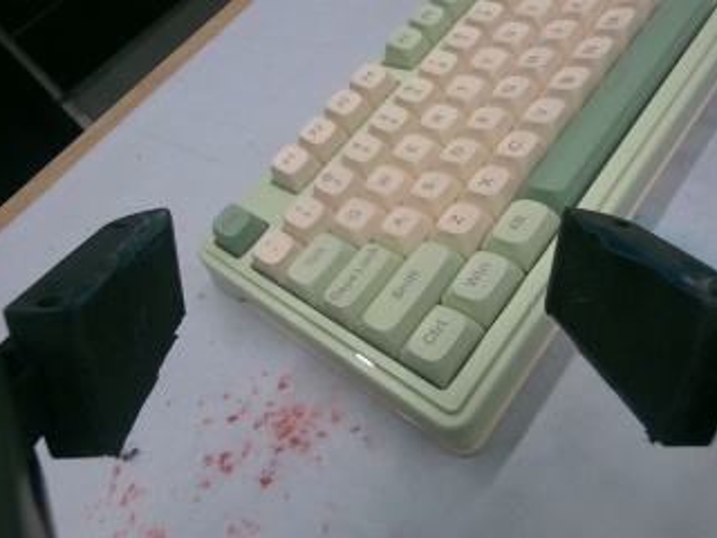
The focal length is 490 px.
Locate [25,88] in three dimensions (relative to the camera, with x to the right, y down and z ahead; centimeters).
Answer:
(-97.4, -52.8, 137.9)

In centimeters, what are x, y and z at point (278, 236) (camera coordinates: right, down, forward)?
(-3.1, -1.3, 19.0)

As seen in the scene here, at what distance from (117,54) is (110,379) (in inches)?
69.44

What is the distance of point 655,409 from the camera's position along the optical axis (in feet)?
0.259

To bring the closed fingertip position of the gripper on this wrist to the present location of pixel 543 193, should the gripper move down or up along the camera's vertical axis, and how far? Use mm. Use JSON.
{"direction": "up", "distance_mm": 21}

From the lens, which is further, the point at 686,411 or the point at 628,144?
the point at 628,144

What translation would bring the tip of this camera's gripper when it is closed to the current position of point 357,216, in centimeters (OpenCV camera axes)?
(-0.1, -1.6, 7.9)

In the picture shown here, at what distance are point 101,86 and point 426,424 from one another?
171.9 cm

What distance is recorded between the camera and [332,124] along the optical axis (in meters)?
0.217

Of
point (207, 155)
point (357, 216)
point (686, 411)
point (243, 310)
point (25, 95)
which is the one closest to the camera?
point (686, 411)

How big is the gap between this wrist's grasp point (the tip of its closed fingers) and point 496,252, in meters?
0.070

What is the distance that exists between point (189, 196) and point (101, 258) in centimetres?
23.2

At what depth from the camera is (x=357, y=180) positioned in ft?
0.650

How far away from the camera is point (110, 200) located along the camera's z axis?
0.331 m

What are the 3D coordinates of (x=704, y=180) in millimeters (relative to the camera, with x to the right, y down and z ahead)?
(124, -32, 177)

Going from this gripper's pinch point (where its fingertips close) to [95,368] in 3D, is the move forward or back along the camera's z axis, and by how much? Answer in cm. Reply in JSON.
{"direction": "back", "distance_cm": 3.7}

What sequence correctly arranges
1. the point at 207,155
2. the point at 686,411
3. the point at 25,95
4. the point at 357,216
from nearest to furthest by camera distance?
the point at 686,411, the point at 357,216, the point at 207,155, the point at 25,95

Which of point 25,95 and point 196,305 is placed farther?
point 25,95

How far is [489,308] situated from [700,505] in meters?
0.071

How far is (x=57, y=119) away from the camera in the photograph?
57.79 inches

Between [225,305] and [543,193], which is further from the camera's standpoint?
[225,305]

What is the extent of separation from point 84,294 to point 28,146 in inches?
69.23

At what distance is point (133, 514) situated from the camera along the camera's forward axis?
0.595ft

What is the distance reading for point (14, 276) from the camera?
1.046ft

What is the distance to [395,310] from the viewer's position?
15.7 cm

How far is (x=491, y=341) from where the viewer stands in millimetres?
148
